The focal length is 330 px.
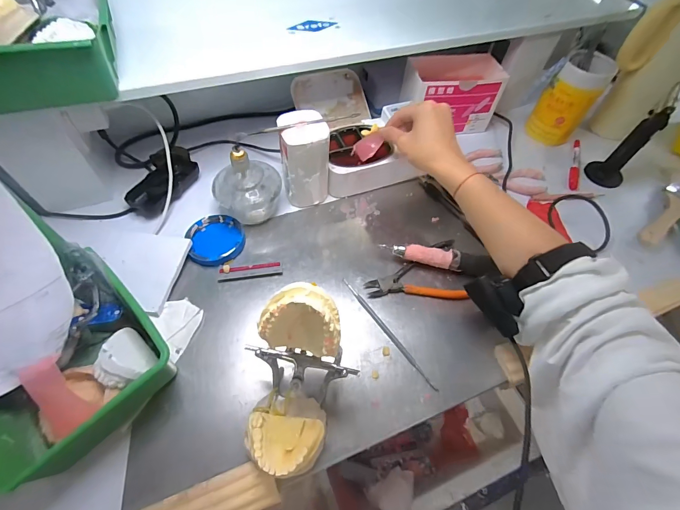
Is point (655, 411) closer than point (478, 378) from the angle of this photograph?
Yes

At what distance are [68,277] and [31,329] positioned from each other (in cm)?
5.7

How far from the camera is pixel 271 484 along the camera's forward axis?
0.320m

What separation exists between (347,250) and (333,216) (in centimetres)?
6.4

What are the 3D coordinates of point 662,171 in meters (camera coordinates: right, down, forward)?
(0.559, -0.146, 0.580)

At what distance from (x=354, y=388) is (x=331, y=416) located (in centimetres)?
3.8

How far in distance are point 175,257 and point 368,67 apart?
47.4 centimetres

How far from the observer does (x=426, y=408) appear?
14.22 inches

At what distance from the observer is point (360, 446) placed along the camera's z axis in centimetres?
34.3

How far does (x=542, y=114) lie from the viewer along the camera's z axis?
0.592m

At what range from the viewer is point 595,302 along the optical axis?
0.979ft

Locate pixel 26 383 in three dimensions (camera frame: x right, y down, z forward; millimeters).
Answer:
(-285, 117, 305)

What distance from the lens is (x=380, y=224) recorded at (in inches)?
19.58

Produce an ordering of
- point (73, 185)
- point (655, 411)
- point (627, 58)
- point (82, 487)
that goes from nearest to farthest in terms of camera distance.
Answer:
point (655, 411), point (82, 487), point (73, 185), point (627, 58)

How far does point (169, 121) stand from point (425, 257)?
0.432 metres

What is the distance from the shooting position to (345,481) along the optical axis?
449mm

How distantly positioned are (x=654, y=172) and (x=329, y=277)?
0.603 metres

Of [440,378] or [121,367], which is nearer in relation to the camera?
[121,367]

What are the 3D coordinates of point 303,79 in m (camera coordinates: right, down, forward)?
(-0.060, -0.289, 0.552)

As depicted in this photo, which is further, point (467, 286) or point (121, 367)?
point (467, 286)

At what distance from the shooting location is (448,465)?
46.6cm

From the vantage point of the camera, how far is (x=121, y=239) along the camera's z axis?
0.457 metres

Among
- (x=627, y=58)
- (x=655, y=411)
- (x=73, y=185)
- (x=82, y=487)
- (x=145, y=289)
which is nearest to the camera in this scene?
(x=655, y=411)
